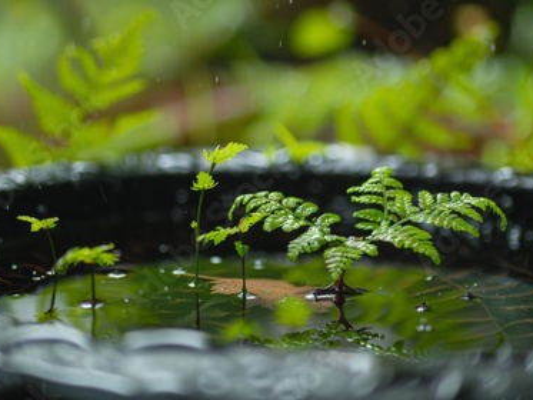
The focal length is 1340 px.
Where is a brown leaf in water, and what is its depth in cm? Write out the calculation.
Pixel: (265, 290)
Opposite edges: (200, 277), (332, 305)
Size in pixels = sqrt((332 - 200)^2 + (305 - 277)^2) = 135 px
Physical size: about 4.6 cm
Distance from the camera = focal length * physical size / size in pixels = 1340 * 4.6 / 135 = 45.7 cm
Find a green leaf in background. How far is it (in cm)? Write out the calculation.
Pixel: (86, 106)
Opposite edges: (7, 156), (153, 16)
Size in pixels = sqrt((153 - 7)^2 + (156 - 16)^2) = 202 px
Physical size: about 10.2 cm
Distance from the camera = focal length * physical size / size in pixels = 1340 * 10.2 / 202 = 67.7 cm
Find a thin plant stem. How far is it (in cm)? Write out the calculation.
Pixel: (197, 255)
Opposite edges: (195, 326), (212, 163)
Size in pixels = sqrt((212 - 195)^2 + (326 - 163)^2) = 164 px
Physical size: about 5.3 cm
Distance from the camera = focal length * physical size / size in pixels = 1340 * 5.3 / 164 = 43.3 cm
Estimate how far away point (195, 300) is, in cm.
44.9
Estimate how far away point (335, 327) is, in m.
0.425
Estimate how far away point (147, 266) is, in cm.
49.2
